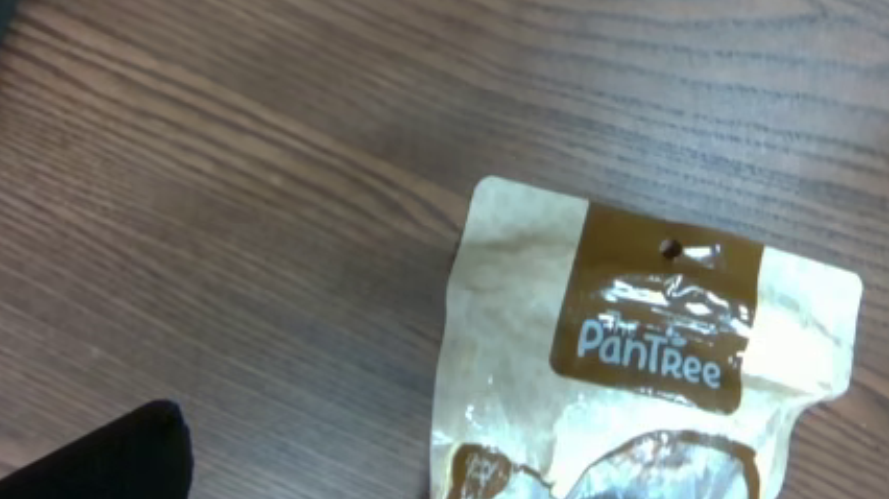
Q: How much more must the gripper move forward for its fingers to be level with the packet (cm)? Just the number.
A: 13.0
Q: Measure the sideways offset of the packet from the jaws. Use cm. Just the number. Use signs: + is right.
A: 4.3
